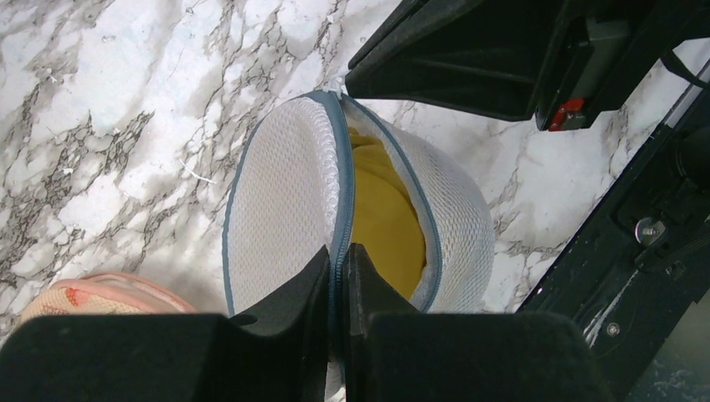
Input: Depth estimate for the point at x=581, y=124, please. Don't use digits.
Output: five inches
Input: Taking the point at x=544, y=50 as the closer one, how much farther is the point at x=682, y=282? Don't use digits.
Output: nine inches
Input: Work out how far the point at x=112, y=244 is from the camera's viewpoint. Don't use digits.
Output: thirteen inches
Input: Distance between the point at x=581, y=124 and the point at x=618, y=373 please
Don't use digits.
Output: twelve inches
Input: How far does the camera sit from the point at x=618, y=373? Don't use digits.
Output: thirteen inches
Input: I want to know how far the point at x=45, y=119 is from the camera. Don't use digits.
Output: thirteen inches
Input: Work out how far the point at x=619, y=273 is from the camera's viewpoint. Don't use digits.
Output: thirteen inches
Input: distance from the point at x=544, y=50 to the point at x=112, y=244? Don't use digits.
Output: fourteen inches
